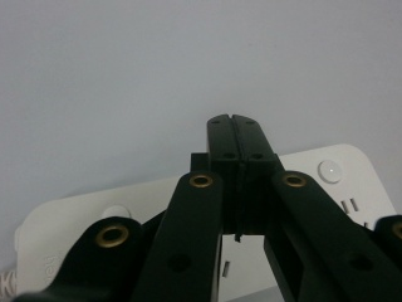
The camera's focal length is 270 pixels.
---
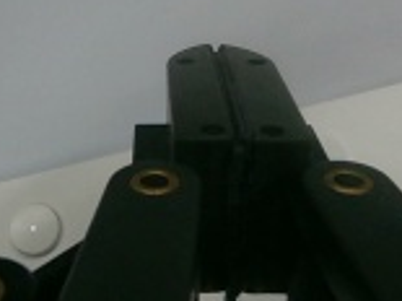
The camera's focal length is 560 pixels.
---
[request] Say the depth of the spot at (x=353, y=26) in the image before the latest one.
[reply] 27.8 centimetres
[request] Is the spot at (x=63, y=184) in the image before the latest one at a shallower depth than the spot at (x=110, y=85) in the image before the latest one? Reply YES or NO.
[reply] YES
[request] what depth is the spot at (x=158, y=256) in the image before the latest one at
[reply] 5.3 centimetres
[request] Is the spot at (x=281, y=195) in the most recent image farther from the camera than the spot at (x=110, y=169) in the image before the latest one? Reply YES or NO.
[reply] NO
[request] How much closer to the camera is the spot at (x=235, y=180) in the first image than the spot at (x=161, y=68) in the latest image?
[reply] 12.7 centimetres
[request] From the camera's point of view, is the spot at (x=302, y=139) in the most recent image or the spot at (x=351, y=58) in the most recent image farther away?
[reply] The spot at (x=351, y=58) in the most recent image
